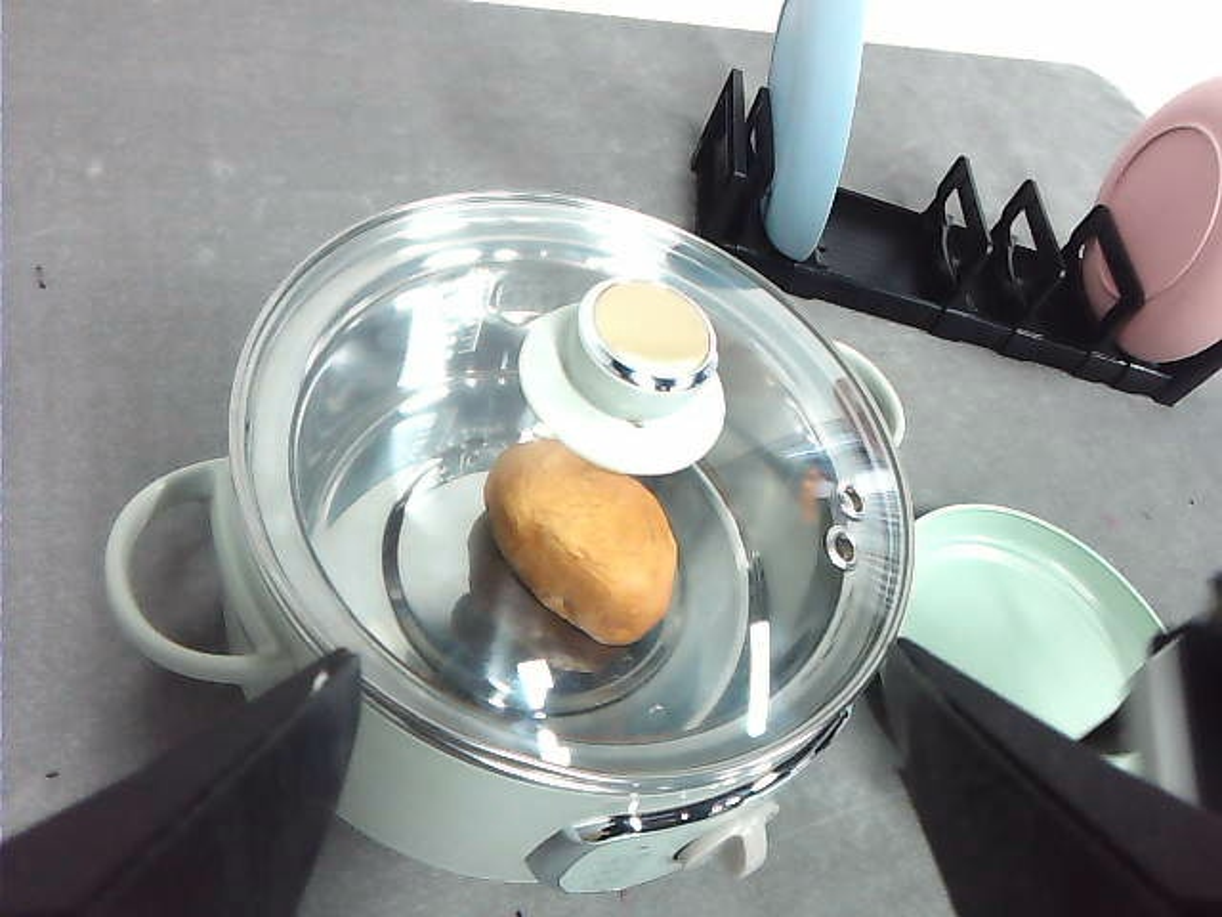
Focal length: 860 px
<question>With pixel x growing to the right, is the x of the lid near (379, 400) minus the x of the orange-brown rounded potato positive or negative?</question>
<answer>negative</answer>
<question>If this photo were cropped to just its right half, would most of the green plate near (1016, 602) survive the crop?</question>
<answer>yes</answer>
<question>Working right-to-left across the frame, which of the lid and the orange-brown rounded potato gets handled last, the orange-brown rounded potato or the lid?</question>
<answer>the lid</answer>
